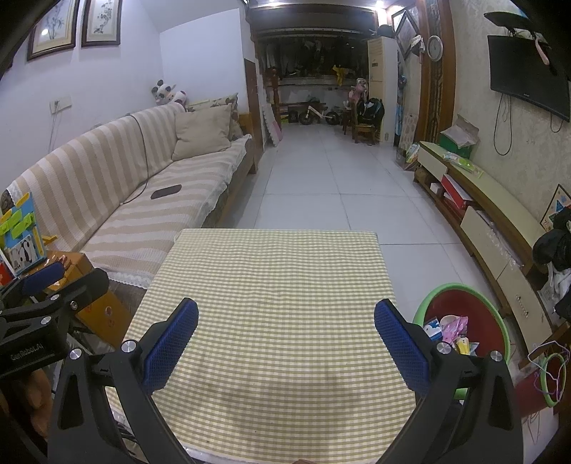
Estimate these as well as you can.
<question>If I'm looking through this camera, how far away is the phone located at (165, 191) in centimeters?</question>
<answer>96 cm</answer>
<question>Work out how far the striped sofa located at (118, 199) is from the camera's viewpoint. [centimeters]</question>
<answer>91 cm</answer>
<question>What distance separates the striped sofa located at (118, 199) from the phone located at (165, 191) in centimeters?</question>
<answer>31 cm</answer>
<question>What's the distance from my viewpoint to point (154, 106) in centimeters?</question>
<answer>144 cm</answer>
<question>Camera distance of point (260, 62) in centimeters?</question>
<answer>218 cm</answer>
